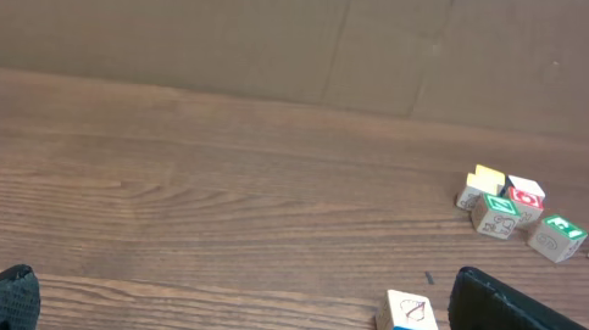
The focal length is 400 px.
If the white block at pixel (406, 328) should be pushed toward the pale block at pixel (556, 239), do the fingers go on its right or left side in the camera image? -> Left
Which way, right or left, is the correct direction to pan the camera to centre the pale block at pixel (556, 239)? -> Right
Within the frame, could more equal-width items be lined up side by side to the left of the white block at pixel (406, 328) than to its right? -> Yes
If the two were slid sideways, each keeping its distance from the camera, until they overlapped in the picture, which of the pale block at pixel (556, 239) or the white block at pixel (406, 328) would be on top? -> The white block
